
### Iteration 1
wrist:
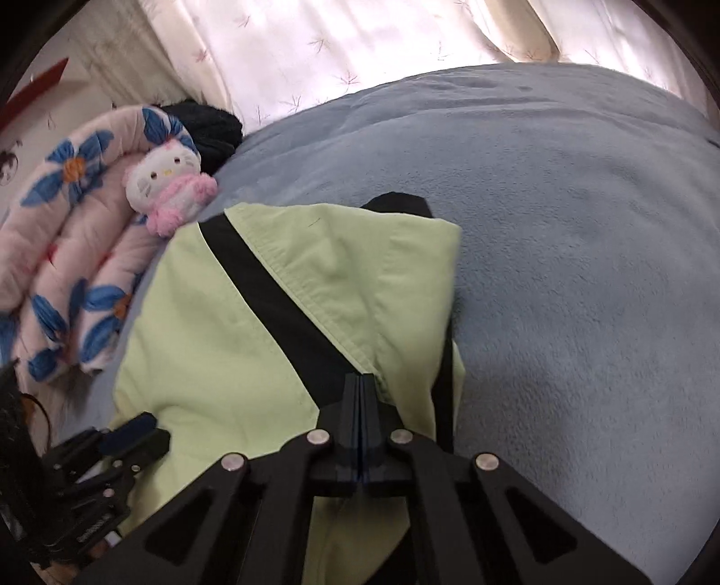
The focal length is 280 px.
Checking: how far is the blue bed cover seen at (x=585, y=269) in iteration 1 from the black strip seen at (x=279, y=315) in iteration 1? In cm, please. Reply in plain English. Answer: ~18.1 cm

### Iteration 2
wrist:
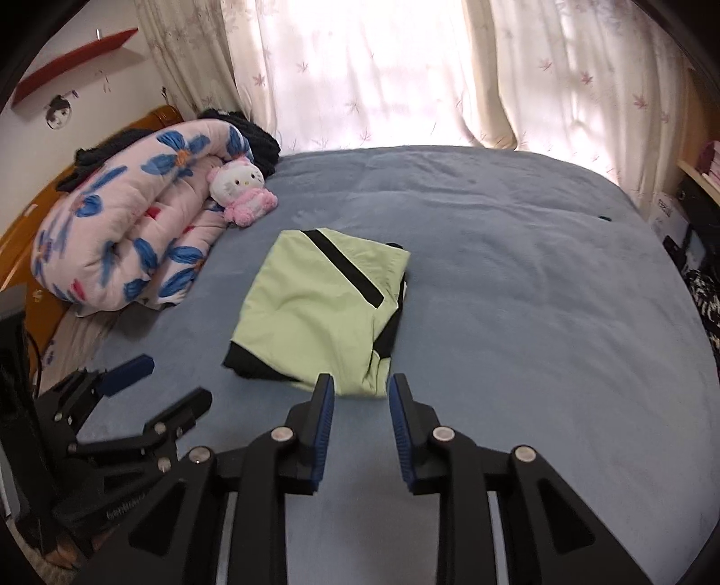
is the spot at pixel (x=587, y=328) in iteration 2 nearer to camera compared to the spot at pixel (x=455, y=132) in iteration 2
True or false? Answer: true
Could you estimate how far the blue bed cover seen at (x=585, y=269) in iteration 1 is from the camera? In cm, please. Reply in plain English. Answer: Its depth is about 12.0 cm.
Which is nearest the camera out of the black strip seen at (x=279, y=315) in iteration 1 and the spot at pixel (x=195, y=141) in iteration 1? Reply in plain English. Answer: The black strip seen at (x=279, y=315) in iteration 1 is closer to the camera.
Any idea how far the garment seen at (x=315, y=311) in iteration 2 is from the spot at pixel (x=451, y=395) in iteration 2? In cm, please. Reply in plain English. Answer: I get 24.7 cm.
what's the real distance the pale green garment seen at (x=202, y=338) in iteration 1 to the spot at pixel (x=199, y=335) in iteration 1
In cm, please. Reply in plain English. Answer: It's about 0.4 cm.
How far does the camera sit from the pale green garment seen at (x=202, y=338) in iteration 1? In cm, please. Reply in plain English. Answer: The depth is 16.0 cm.
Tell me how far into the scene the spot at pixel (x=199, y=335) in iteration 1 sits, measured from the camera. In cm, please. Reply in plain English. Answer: The camera is 16.2 cm from the spot at pixel (x=199, y=335) in iteration 1.
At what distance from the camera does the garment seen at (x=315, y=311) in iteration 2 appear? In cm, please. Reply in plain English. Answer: That's 44.5 cm.
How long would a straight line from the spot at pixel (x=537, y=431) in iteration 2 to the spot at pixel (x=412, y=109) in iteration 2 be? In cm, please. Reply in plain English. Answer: I'd say 110.0 cm.
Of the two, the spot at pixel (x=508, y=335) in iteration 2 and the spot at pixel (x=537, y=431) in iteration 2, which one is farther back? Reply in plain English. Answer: The farther one is the spot at pixel (x=508, y=335) in iteration 2.
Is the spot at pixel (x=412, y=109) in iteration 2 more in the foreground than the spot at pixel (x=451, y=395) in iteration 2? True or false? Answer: false
